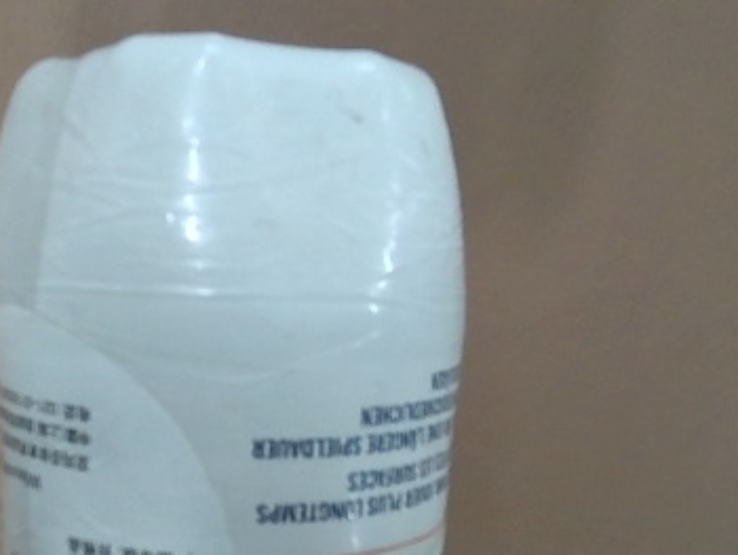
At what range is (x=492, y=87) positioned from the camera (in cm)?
25.2

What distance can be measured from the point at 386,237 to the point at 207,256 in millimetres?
27

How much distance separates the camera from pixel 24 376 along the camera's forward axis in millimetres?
115

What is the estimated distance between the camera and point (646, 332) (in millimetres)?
275

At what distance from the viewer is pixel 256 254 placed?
0.11 m

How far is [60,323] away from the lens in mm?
112

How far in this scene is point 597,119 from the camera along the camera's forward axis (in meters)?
0.26

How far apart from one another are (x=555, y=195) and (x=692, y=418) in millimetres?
91

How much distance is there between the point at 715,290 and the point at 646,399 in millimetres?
42

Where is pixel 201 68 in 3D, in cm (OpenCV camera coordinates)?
(-2.3, -2.9, 11.4)

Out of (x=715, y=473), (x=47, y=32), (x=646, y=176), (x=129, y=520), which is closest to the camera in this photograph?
(x=129, y=520)

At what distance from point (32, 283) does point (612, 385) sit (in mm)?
208

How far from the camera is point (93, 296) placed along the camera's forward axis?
0.11m

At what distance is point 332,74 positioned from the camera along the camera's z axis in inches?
4.77

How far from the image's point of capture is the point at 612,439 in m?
0.28

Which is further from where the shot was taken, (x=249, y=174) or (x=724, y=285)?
(x=724, y=285)

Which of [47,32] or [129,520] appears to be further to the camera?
[47,32]

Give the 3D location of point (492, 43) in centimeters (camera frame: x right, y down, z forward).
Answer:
(3.5, -6.8, 25.0)

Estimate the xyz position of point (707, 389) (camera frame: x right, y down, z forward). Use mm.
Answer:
(112, 38, 281)

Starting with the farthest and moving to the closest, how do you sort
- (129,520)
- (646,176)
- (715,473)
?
(715,473), (646,176), (129,520)

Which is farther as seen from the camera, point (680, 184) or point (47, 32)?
point (680, 184)

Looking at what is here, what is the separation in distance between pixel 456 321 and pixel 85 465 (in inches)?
2.40

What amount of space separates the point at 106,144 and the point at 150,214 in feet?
0.04
